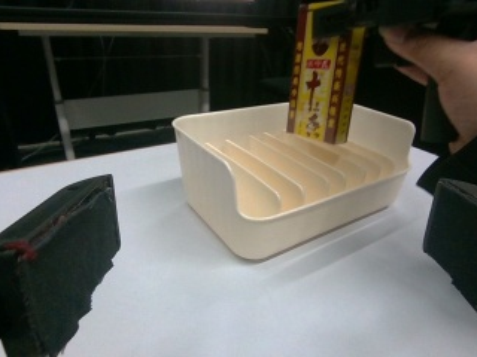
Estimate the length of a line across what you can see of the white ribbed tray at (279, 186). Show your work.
Actual span ≈ 24.0 cm
Edges: (186, 191), (408, 164)
Apparent span = √((408 - 186)² + (191 - 164)²) = 224 px
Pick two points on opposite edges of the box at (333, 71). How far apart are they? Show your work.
Actual span ≈ 6.2 cm
Edges: (292, 67), (356, 74)
Apparent span = √((356 - 292)² + (74 - 67)²) = 64 px
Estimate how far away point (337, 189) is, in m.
0.296
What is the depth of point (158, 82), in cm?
204.2
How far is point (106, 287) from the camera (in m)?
0.244
